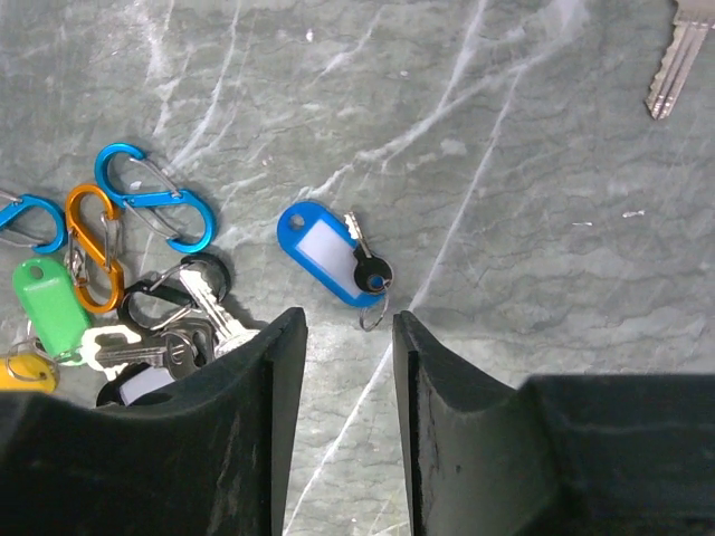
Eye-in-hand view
After applying np.flipud to the image, which would appear lower, the yellow carabiner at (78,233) or the yellow tag at (26,371)?
A) the yellow tag
B) the yellow carabiner

B

A puck slides from the yellow carabiner horizontally toward the left border of the image. Will it go over the image's central vertical line?
A) no
B) yes

A

Turn the image a quarter turn counterclockwise. Which of the yellow carabiner or the yellow tag at (26,371) would then be further left?
A) the yellow tag
B) the yellow carabiner

B

If the gripper pulled the yellow carabiner sideways toward itself, which way would the yellow carabiner slide, left or right, from the camera's view?
A) right
B) left

A

In a 1x2 grid whose cells are indexed by increasing x, which cell contains the green key tag at (40,279), column 0 or column 1?
A) column 0
B) column 1

A

